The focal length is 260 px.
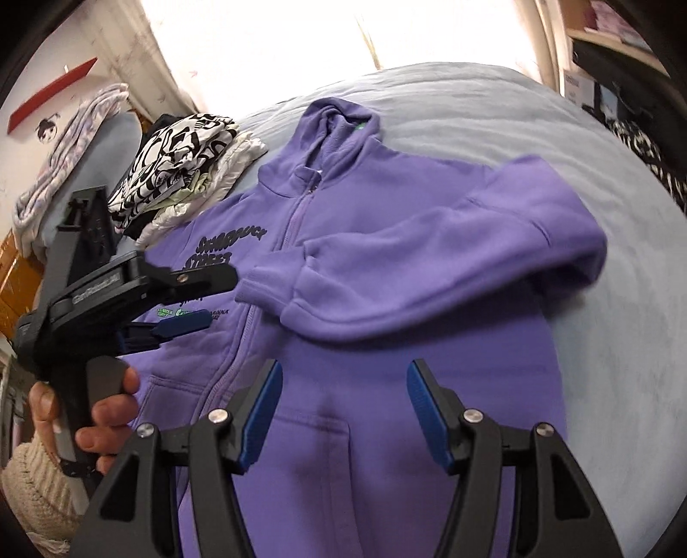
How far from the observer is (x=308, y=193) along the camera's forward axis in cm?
33.9

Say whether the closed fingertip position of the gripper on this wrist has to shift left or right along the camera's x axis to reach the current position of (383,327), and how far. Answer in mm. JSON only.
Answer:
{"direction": "right", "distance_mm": 24}

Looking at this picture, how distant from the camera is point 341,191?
30.9cm

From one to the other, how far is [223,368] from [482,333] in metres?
0.205

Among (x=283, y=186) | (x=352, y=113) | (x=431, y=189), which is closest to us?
(x=431, y=189)

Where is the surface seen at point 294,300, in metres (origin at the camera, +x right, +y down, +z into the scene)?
(-0.036, 0.003, 0.189)

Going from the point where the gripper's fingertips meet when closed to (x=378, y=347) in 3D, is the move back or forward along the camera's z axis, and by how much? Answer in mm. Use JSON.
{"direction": "forward", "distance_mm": 47}

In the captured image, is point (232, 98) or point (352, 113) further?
point (232, 98)

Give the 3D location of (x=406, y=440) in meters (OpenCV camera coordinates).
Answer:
(0.035, 0.082, 0.131)

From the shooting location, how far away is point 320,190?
1.078ft

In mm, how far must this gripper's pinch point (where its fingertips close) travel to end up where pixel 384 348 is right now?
52

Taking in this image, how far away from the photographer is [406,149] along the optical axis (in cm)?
33.8

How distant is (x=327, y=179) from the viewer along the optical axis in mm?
333

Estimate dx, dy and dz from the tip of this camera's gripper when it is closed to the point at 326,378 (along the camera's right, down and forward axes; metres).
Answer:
(-0.014, 0.020, 0.043)

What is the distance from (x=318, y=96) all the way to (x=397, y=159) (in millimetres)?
688

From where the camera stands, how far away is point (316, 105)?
448mm

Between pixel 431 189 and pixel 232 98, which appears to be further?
pixel 232 98

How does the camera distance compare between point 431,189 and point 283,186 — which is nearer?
point 431,189

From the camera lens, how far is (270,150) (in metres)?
0.531

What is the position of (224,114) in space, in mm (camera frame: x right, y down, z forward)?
(-649, -985, 1061)

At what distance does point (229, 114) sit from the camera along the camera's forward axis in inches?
42.06

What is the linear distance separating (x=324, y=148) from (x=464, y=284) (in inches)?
13.77

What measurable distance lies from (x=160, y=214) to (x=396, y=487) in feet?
1.801

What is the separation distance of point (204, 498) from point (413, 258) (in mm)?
198

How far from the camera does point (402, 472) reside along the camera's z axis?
0.395ft

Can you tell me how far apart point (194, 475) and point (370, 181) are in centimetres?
32.4

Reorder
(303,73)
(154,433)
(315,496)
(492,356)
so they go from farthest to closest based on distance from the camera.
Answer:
1. (303,73)
2. (492,356)
3. (315,496)
4. (154,433)
